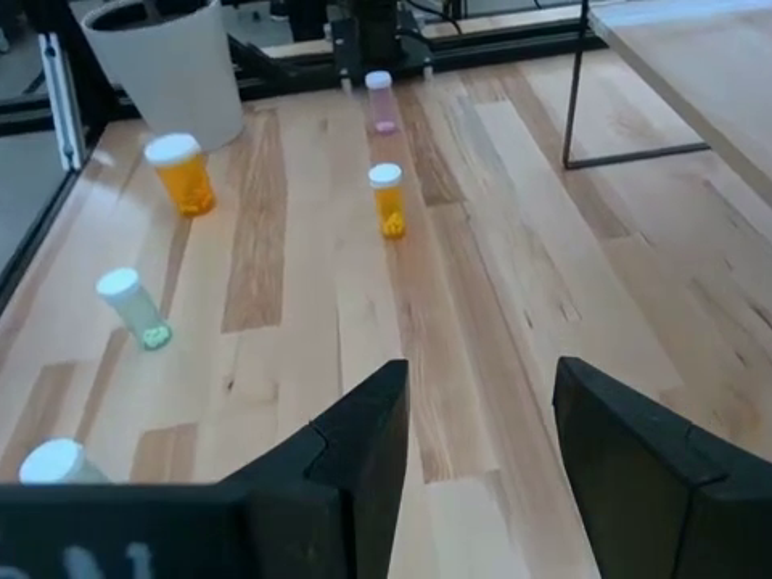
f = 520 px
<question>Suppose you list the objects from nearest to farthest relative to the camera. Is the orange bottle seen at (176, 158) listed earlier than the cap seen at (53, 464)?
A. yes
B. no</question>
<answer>B</answer>
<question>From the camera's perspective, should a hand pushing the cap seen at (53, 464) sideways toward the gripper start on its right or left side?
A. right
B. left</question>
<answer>B</answer>
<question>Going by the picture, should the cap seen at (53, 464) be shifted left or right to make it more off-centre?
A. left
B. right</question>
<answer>A</answer>
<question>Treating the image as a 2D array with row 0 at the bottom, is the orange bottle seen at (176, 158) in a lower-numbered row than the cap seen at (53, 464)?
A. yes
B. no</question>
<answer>B</answer>
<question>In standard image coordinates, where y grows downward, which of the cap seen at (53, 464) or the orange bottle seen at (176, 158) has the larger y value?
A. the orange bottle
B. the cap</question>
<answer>B</answer>
